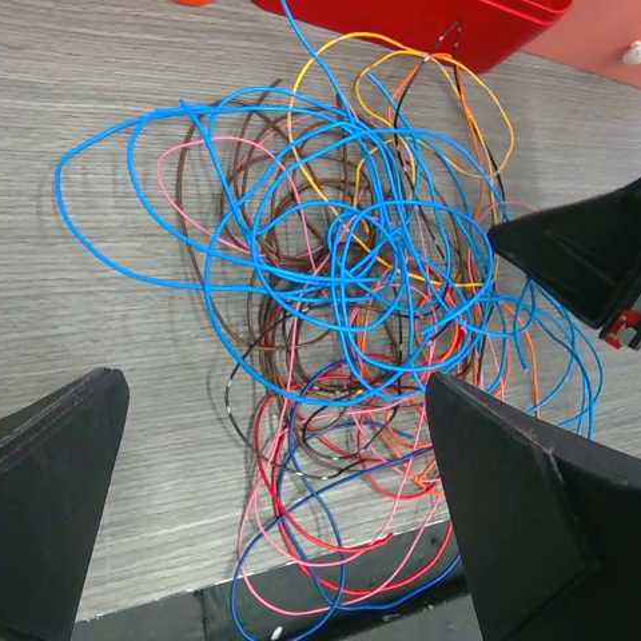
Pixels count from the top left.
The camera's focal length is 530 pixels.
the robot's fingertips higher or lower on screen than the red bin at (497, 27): Lower.
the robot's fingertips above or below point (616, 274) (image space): Below.
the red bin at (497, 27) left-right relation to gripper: Right.
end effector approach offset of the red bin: 22.9 cm.
